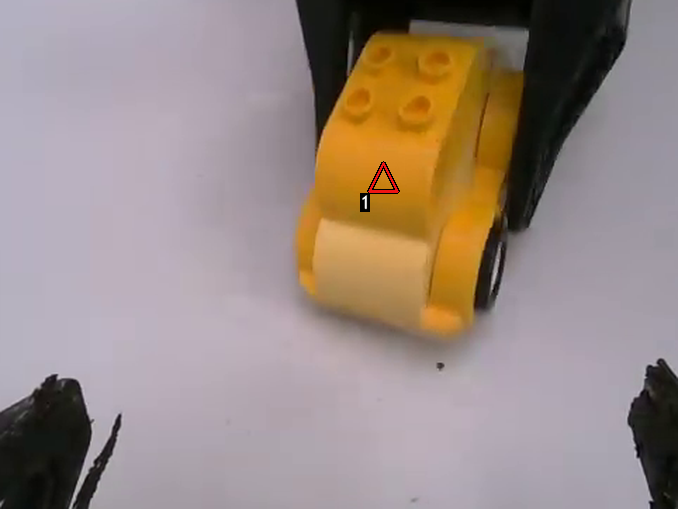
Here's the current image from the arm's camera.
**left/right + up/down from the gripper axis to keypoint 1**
0.8 cm right, 2.0 cm up

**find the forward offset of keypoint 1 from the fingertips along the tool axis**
5.6 cm

